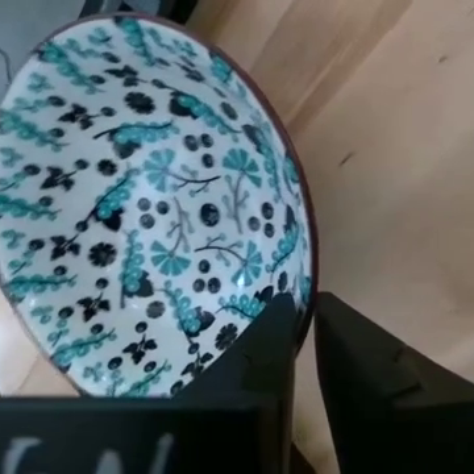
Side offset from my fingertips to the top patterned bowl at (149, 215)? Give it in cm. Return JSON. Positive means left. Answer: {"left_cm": 5.7}
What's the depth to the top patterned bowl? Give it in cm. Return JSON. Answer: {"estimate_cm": 16.7}
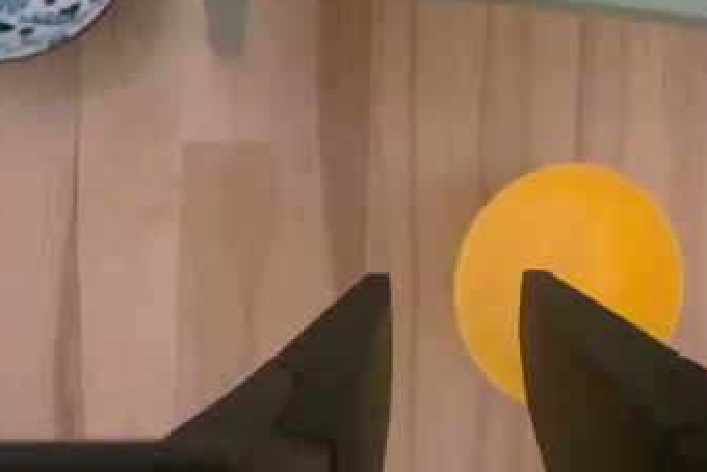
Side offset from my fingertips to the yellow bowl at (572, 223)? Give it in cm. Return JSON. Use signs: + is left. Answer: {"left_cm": -8.4}
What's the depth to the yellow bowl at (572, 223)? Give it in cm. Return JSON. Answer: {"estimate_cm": 36.9}
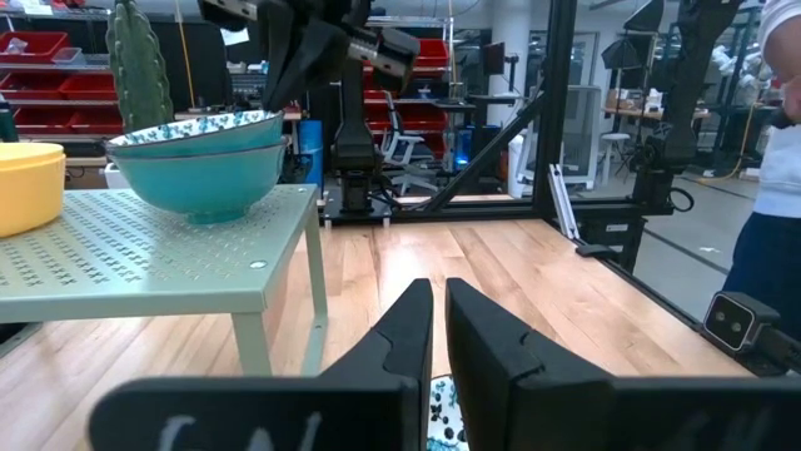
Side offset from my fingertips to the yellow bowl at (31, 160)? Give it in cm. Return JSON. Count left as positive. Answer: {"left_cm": 26.5}
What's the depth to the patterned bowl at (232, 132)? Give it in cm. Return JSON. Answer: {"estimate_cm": 25.4}
